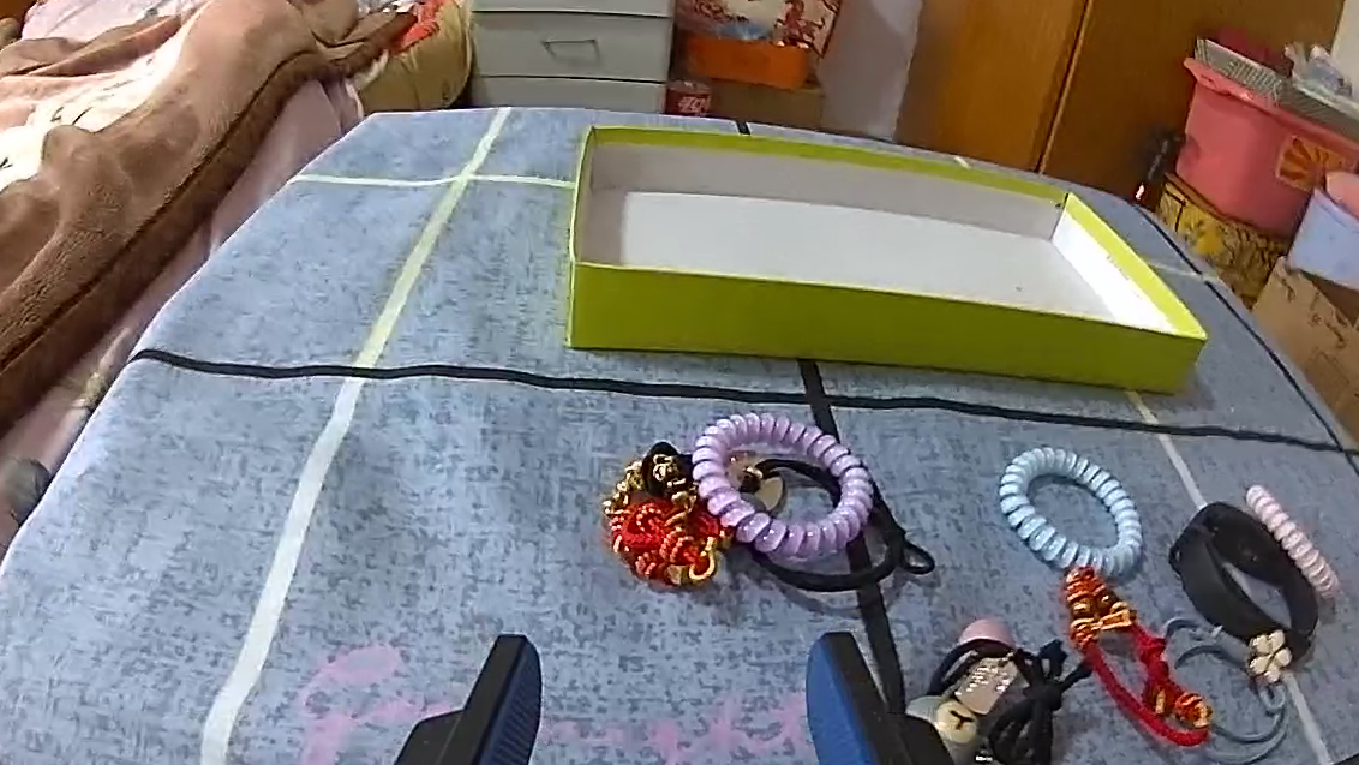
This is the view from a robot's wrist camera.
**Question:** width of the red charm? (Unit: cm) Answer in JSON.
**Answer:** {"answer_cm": 2.8}

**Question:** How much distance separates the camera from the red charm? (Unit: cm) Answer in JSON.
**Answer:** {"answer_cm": 18.6}

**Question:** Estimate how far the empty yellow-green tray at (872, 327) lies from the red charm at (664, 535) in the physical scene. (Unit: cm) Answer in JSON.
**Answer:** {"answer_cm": 12.0}

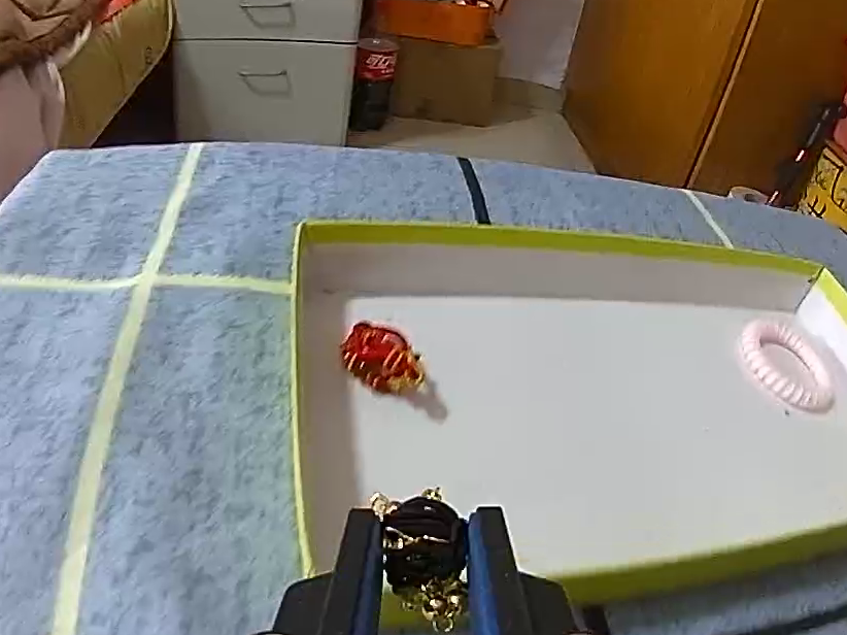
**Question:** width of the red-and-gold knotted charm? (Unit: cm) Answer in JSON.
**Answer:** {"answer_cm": 2.3}

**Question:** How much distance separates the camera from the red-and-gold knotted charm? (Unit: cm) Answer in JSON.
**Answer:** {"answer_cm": 22.3}

